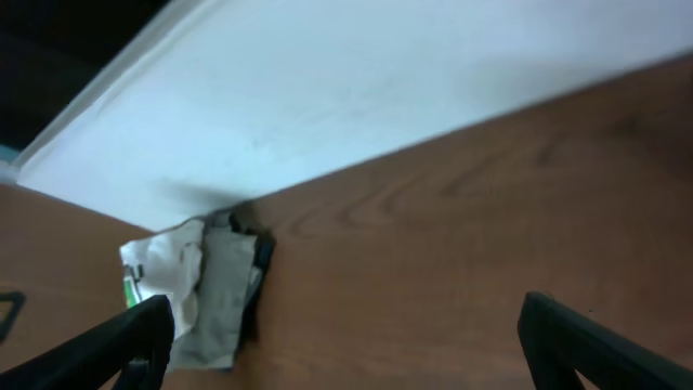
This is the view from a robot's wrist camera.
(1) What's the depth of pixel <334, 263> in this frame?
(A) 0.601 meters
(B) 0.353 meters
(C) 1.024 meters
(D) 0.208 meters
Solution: A
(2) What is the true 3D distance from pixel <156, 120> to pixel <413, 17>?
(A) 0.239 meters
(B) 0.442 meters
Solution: B
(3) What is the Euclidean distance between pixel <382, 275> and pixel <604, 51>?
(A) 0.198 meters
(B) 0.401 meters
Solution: B
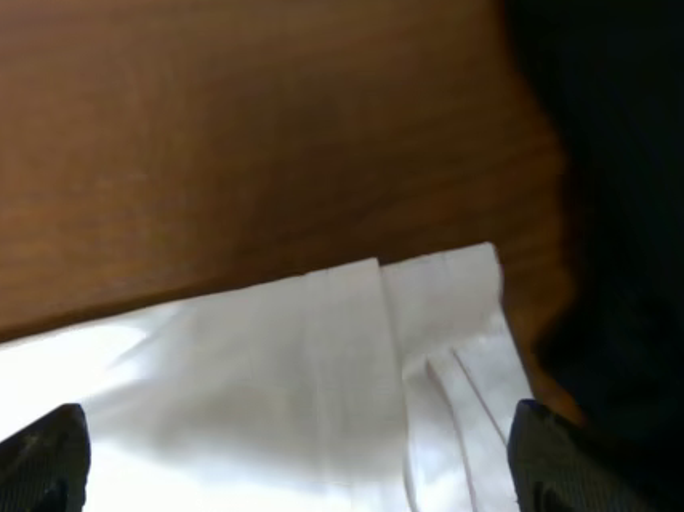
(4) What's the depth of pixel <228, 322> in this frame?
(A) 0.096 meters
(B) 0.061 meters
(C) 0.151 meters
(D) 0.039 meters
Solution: C
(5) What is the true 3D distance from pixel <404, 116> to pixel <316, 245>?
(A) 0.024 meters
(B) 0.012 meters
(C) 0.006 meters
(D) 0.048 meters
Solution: D
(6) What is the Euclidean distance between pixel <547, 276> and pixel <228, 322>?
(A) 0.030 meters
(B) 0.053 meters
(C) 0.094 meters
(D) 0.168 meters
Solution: C
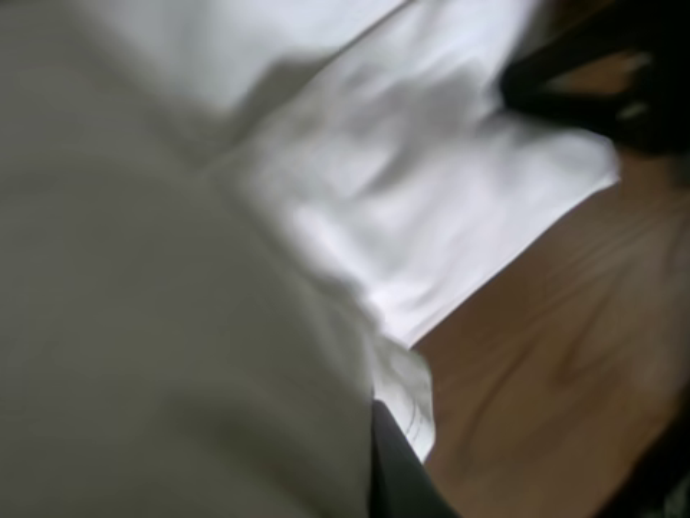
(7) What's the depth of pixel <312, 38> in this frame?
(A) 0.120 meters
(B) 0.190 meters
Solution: B
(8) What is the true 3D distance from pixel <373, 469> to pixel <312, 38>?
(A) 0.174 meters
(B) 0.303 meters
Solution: A
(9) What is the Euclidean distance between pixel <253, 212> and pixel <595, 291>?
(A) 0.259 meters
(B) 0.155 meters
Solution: A
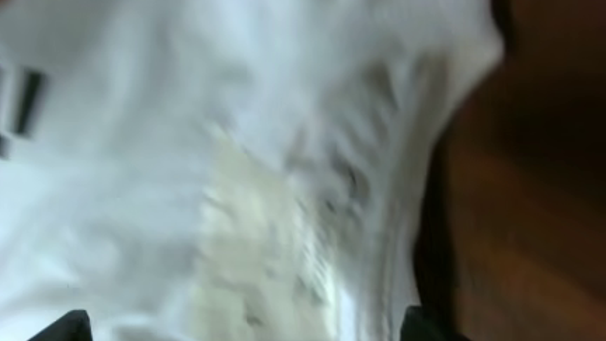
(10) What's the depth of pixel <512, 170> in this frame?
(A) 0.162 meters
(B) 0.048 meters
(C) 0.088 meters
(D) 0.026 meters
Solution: A
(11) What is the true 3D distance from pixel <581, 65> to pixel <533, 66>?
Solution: 0.013 meters
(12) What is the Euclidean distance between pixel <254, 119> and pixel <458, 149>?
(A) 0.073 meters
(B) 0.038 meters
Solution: A
